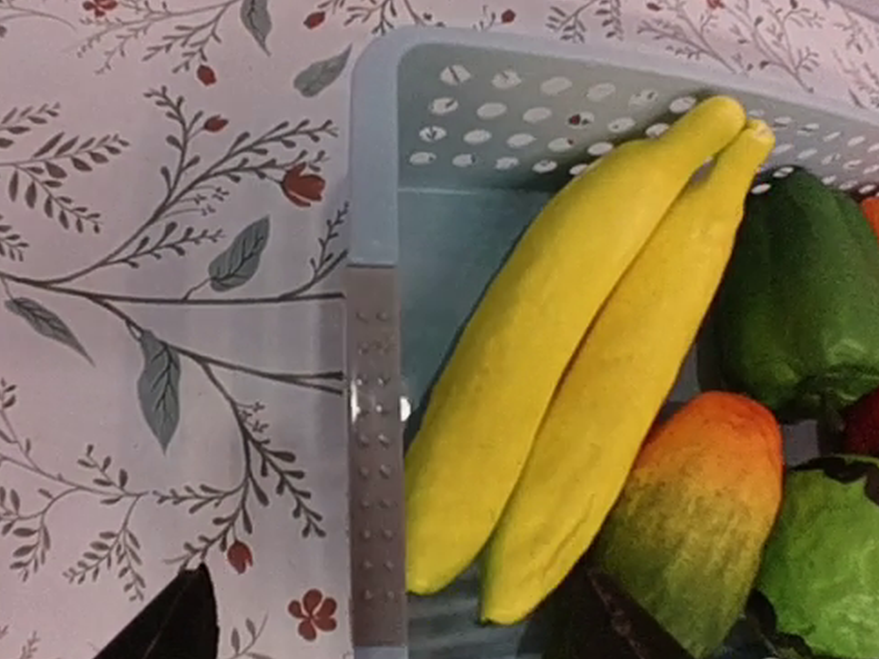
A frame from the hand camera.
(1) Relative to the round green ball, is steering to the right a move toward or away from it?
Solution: Toward.
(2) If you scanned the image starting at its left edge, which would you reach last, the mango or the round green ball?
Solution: The round green ball.
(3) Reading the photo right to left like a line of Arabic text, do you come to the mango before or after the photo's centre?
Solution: Before.
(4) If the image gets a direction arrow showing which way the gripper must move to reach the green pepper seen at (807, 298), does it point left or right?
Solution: Right.
